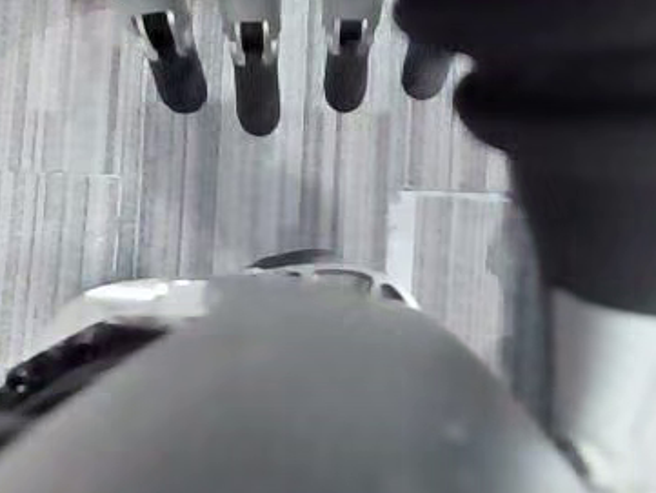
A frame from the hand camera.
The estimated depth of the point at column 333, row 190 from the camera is 62 cm.
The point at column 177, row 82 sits 16 cm from the camera.
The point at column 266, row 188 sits 62 cm from the camera.
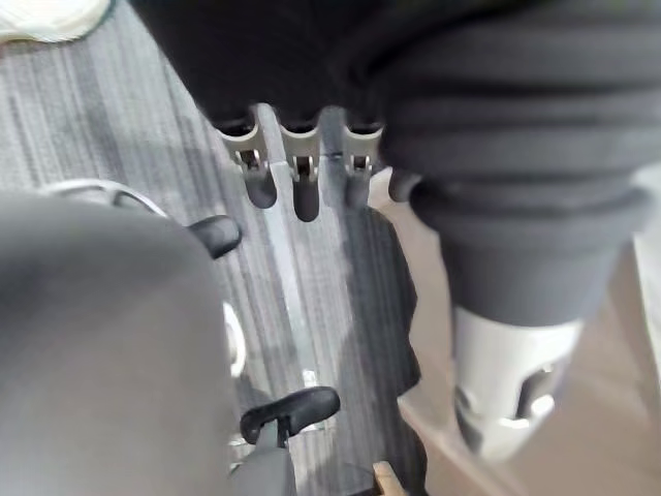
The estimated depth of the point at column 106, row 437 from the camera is 15 cm.
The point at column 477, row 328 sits 6 cm from the camera.
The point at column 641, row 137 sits 4 cm from the camera.
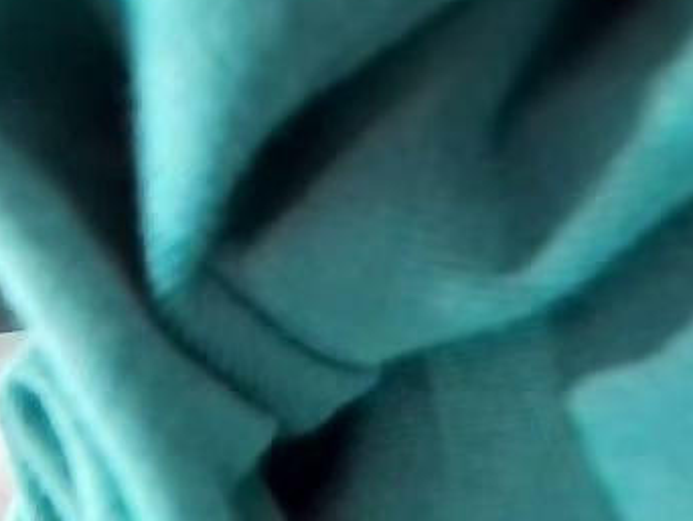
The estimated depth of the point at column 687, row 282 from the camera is 6 cm.
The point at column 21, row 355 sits 6 cm from the camera.
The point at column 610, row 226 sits 5 cm from the camera.
